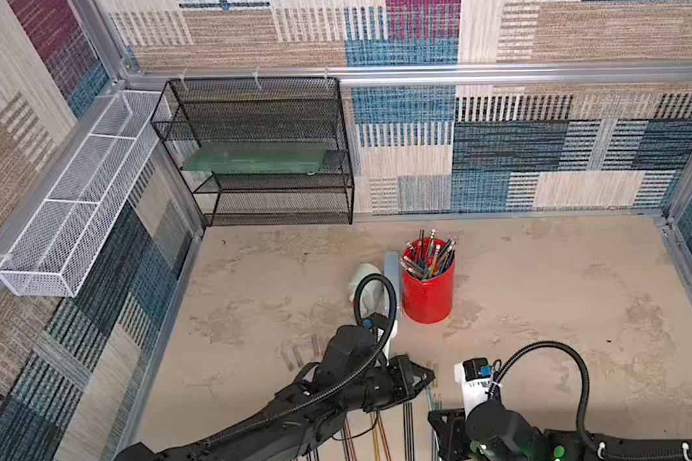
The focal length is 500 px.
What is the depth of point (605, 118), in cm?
107.2
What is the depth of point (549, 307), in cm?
105.9
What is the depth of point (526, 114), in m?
1.06
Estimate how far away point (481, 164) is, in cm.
116.3
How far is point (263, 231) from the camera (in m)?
1.21
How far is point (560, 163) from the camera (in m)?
1.17
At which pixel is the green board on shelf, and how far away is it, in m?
(210, 157), 1.001 m
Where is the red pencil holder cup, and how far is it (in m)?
(428, 263), 0.964 m
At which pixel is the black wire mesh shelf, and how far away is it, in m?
(251, 152), 0.994 m
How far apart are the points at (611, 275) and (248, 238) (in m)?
0.85
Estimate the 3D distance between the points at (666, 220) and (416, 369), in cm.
81.6
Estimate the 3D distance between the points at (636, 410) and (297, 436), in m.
0.65
